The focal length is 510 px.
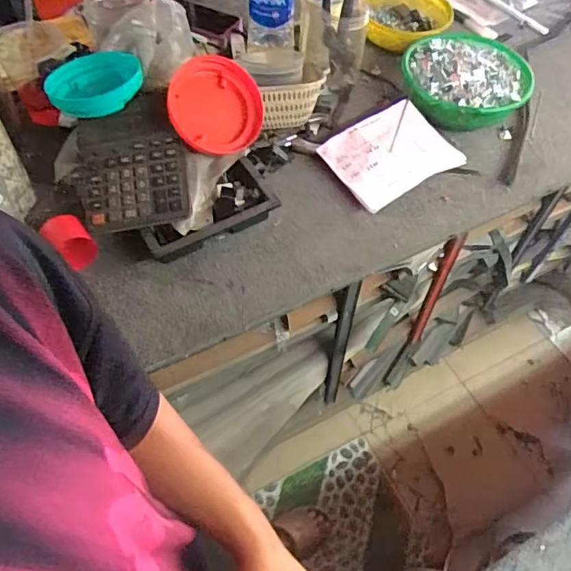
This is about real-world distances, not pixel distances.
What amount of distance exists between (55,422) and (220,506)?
0.242 meters

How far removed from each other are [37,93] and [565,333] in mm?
1791

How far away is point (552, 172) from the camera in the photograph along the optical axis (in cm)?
88.6

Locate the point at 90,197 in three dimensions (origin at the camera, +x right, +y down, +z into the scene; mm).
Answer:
(-279, -126, 732)

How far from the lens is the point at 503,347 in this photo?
1.789 metres

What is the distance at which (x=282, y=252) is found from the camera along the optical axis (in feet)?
2.548

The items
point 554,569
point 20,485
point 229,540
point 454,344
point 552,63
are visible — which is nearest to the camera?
point 20,485

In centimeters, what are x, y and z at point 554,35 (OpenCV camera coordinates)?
(59.1, -54.9, 112.1)

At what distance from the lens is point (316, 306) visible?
92.5cm

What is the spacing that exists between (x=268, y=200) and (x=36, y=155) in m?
0.428

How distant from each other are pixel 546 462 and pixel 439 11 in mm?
1300

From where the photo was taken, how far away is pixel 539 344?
1.810 metres

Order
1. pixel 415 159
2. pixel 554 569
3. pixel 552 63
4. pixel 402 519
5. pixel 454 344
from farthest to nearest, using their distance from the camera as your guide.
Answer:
1. pixel 454 344
2. pixel 402 519
3. pixel 552 63
4. pixel 415 159
5. pixel 554 569

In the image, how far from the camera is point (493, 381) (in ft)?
5.642

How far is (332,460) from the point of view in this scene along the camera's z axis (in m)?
1.575

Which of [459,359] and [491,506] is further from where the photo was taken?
[459,359]

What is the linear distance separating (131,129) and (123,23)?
208mm

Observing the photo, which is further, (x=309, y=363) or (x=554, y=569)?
(x=309, y=363)

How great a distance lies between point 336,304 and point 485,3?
81.7 centimetres

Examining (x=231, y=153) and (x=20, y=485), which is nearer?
(x=20, y=485)

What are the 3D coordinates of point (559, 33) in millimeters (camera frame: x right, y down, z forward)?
(601, -554, 1122)

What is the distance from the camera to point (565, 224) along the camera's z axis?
4.019 ft

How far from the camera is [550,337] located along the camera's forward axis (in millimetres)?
1830
